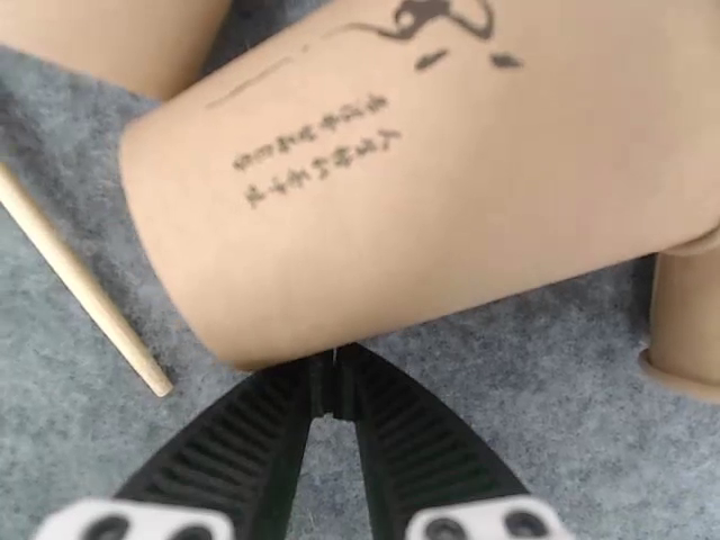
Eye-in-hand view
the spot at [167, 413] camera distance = 13.1 cm
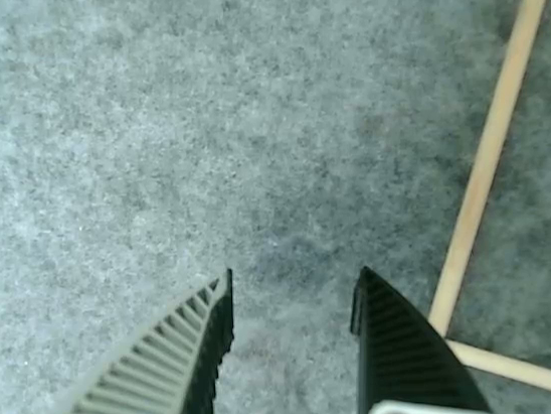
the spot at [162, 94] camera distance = 11.8 cm
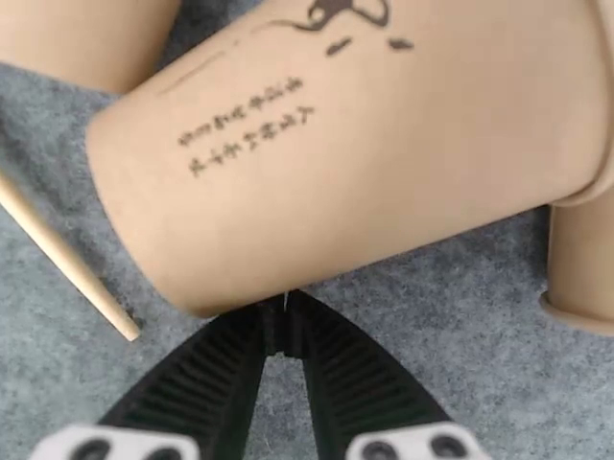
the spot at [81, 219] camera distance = 12.6 cm
